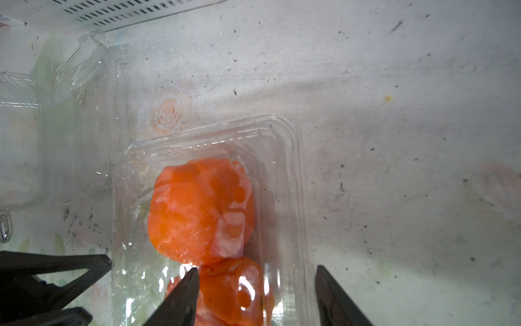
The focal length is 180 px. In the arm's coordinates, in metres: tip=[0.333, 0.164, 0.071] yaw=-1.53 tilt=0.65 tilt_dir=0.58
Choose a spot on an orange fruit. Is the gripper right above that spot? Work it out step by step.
Orange fruit: at (201, 215)
Spot straight below the gripper: (284, 240)
Error right in the picture ≈ -0.041 m
Error up in the picture ≈ 0.025 m
Picture right, in the arm's axes = (cos(yaw), sin(yaw)) = (cos(-1.53), sin(-1.53)) = (0.041, -0.999)
Picture up, in the arm's axes = (-sin(yaw), cos(yaw)) = (0.999, 0.041)
Move = error right × picture right + error up × picture up = -0.041 × (0.041, -0.999) + 0.025 × (0.999, 0.041) = (0.023, 0.042) m
New position = tip + move = (0.333, 0.164) + (0.023, 0.042) = (0.356, 0.206) m
Length of the move = √(0.023² + 0.042²) = 0.048 m
Lined up (within 0.02 m)? 0.048 ≥ 0.02, so no
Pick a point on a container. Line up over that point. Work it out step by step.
Container: at (272, 164)
Spot straight below the gripper: (284, 240)
Error right in the picture ≈ -0.011 m
Error up in the picture ≈ 0.060 m
Picture right, in the arm's axes = (cos(yaw), sin(yaw)) = (cos(-1.53), sin(-1.53)) = (0.041, -0.999)
Picture up, in the arm's axes = (-sin(yaw), cos(yaw)) = (0.999, 0.041)
Move = error right × picture right + error up × picture up = -0.011 × (0.041, -0.999) + 0.060 × (0.999, 0.041) = (0.059, 0.013) m
New position = tip + move = (0.333, 0.164) + (0.059, 0.013) = (0.392, 0.177) m
Length of the move = √(0.059² + 0.013²) = 0.060 m
Lined up to begin with (within 0.02 m)? 0.060 ≥ 0.02, so no
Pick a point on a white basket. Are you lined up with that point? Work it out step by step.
White basket: at (66, 16)
Spot straight below the gripper: (284, 240)
Error right in the picture ≈ -0.268 m
Error up in the picture ≈ 0.241 m
Picture right, in the arm's axes = (cos(yaw), sin(yaw)) = (cos(-1.53), sin(-1.53)) = (0.041, -0.999)
Picture up, in the arm's axes = (-sin(yaw), cos(yaw)) = (0.999, 0.041)
Move = error right × picture right + error up × picture up = -0.268 × (0.041, -0.999) + 0.241 × (0.999, 0.041) = (0.230, 0.278) m
New position = tip + move = (0.333, 0.164) + (0.230, 0.278) = (0.563, 0.442) m
Length of the move = √(0.230² + 0.278²) = 0.361 m
Lined up (within 0.02 m)? 0.361 ≥ 0.02, so no
